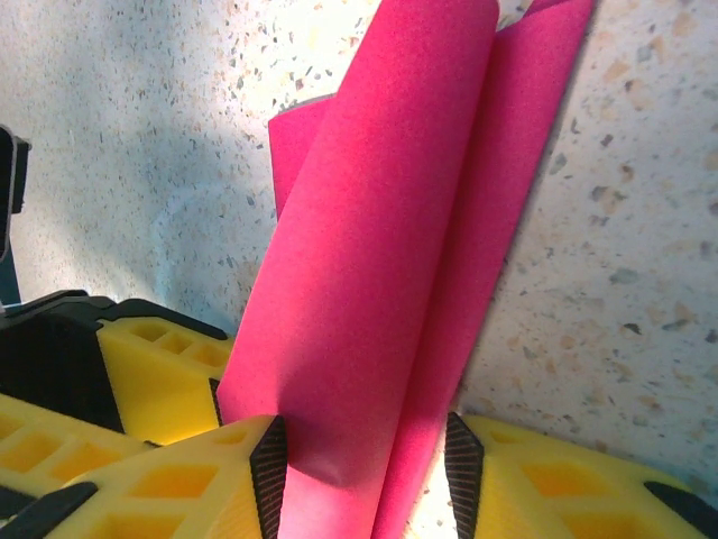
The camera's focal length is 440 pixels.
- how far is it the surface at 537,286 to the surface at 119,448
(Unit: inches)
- 3.6 inches
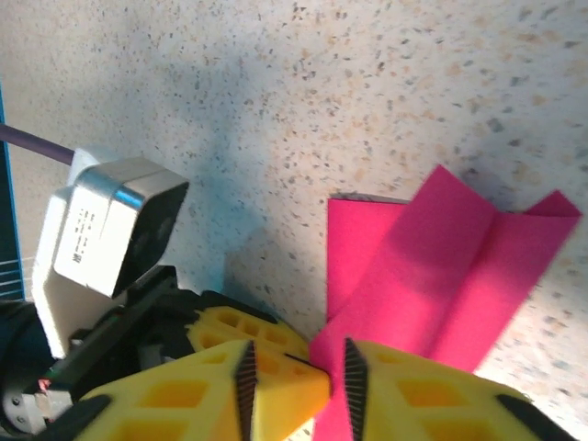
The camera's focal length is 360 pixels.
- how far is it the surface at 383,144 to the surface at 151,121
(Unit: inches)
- 6.7 inches
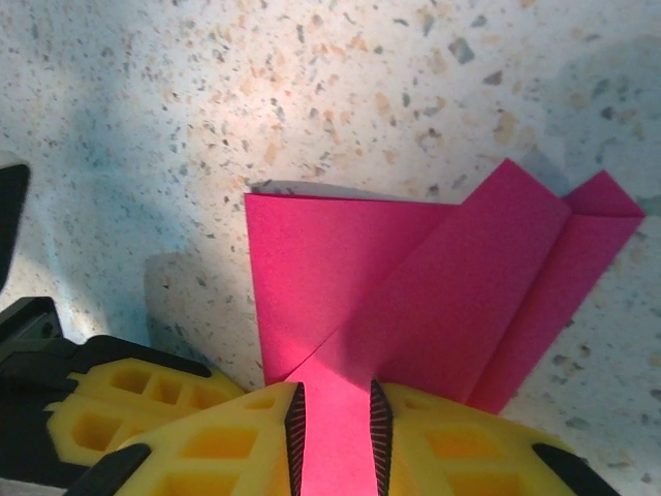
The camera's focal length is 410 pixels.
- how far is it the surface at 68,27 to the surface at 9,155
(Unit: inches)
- 2.6 inches
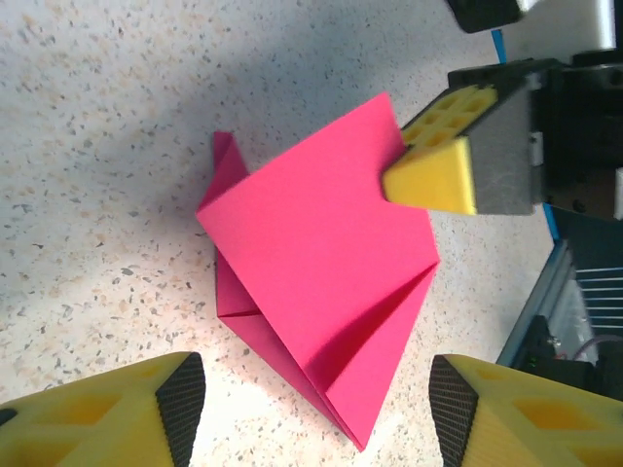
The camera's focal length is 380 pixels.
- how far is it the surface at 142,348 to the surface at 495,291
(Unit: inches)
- 15.1 inches
